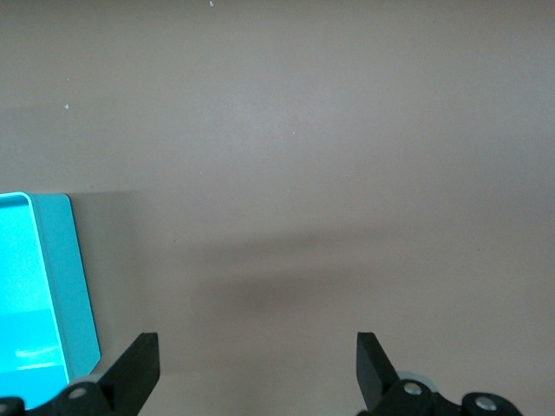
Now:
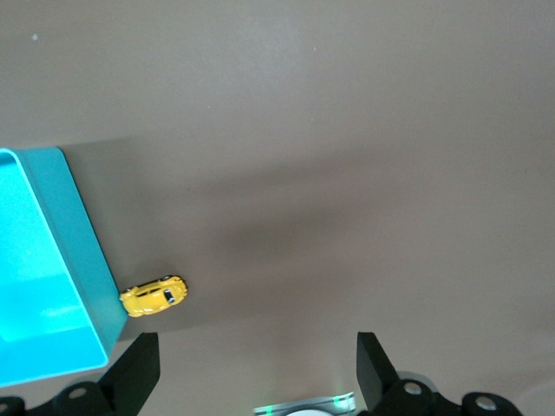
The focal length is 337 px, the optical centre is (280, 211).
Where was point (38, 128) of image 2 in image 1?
[53, 177]
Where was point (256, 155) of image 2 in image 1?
[237, 216]
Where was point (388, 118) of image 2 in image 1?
[355, 194]
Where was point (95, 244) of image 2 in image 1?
[83, 284]
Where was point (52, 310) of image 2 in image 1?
[29, 346]
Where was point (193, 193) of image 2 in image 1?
[178, 245]
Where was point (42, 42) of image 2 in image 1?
[71, 111]
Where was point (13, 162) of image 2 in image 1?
[25, 204]
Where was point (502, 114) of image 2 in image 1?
[455, 199]
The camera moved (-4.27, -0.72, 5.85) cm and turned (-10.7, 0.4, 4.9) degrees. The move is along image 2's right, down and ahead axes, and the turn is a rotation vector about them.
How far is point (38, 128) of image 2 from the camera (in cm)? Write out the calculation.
In image 1: (53, 177)
Lens distortion: small
Corrected for the turn = (53, 177) rotated by (10.7, -0.4, -4.9) degrees = (37, 132)
Disparity in y = 132 - 128 = 4 px, too small to triangulate
Estimated depth ≈ 47.5 cm
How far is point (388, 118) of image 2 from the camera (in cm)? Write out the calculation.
In image 1: (355, 194)
Lens distortion: small
Corrected for the turn = (355, 194) rotated by (10.7, -0.4, -4.9) degrees = (350, 123)
Disparity in x = 350 - 388 = -38 px
Pixels from centre = 350 - 280 = 70 px
Depth = (focal length × move right - pixels from centre × move ahead) / disparity = (337 × (-4.27) - 70 × 5.85) / (-38) = (-1438.99 - 409.5) / (-38) = -1848.49 / (-38) = 48.6 cm
